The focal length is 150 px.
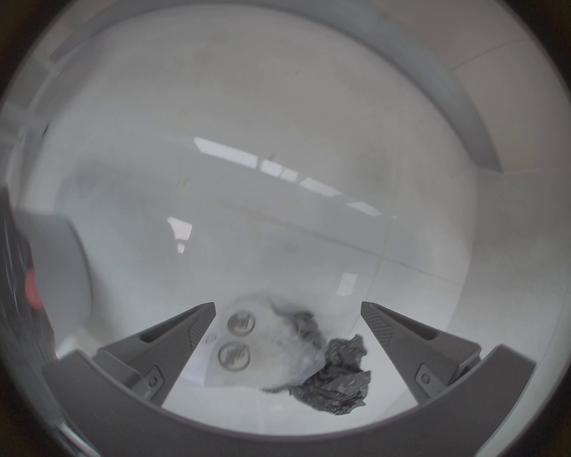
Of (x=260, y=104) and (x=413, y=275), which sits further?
(x=413, y=275)

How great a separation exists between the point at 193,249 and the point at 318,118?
236 mm

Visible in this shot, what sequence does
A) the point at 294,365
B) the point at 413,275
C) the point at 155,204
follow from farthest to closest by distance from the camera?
the point at 413,275
the point at 294,365
the point at 155,204

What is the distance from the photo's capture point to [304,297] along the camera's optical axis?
0.193 meters

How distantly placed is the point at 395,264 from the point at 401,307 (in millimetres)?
104

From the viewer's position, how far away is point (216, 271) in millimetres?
166

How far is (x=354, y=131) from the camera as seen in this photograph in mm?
199

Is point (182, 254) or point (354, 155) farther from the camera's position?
point (354, 155)

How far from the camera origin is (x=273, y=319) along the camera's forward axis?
0.592 ft

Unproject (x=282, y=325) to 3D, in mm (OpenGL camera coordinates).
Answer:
(-3, -129, -184)

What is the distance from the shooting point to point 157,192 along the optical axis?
14.4 cm

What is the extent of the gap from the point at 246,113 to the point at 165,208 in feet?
0.496

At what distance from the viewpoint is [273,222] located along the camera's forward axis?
0.178m

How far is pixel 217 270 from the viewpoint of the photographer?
0.545ft

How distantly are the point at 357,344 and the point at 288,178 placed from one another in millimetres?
202

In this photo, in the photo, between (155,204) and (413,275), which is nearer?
(155,204)

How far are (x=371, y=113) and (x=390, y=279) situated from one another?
0.289m

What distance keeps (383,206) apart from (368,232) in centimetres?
5.1

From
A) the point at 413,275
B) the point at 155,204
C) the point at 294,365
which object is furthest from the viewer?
the point at 413,275

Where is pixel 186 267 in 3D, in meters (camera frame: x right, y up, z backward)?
(-0.114, -0.045, -0.157)

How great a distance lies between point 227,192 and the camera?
0.540 feet

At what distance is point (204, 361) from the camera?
15.7 cm

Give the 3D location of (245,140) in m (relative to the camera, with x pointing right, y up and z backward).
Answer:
(-0.047, 0.104, -0.165)
